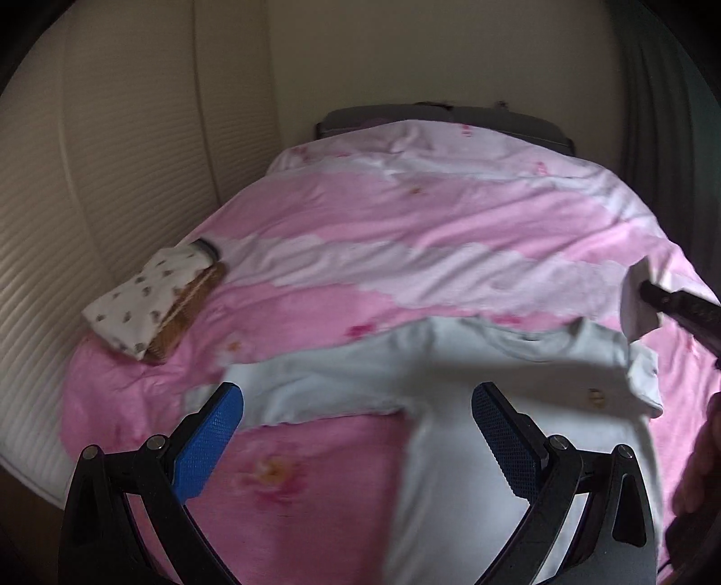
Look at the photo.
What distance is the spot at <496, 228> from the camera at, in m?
0.458

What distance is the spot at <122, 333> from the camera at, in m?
0.312

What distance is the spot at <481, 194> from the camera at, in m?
0.533

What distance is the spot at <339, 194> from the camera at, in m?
0.619

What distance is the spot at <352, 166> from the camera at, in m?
0.682

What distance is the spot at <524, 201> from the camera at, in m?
0.492

